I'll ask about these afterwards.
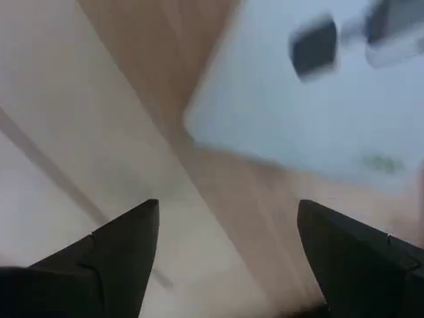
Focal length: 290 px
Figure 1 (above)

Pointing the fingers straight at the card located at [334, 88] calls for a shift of 2.8 cm right and 4.6 cm up.
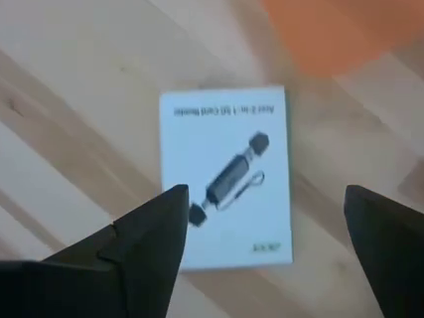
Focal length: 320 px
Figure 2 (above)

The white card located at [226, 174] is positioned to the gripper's left.
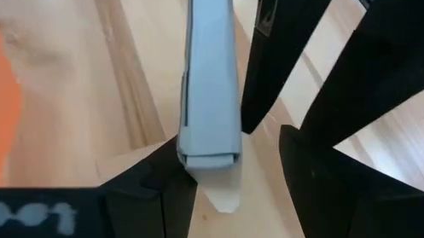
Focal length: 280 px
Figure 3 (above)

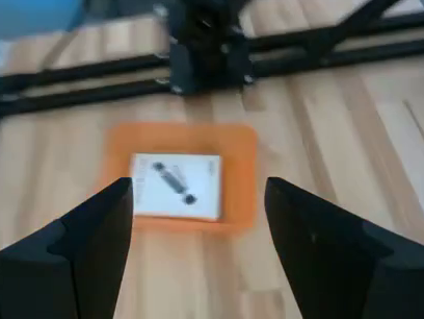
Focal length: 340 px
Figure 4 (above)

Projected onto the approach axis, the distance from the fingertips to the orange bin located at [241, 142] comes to 33.7 cm.
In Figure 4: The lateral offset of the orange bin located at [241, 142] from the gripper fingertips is 8.5 cm right.
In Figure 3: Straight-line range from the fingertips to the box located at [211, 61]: 4.8 cm.
